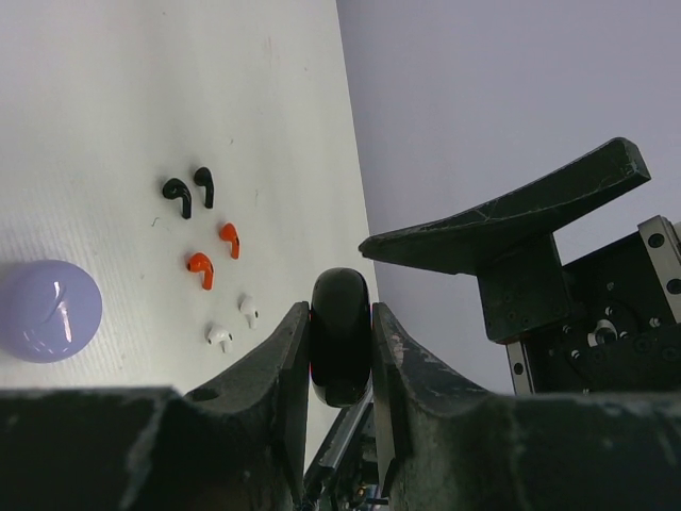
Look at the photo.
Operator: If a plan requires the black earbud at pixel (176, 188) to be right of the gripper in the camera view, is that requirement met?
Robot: No.
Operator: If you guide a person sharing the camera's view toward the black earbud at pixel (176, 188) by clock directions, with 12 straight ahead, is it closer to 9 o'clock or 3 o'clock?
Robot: 9 o'clock.
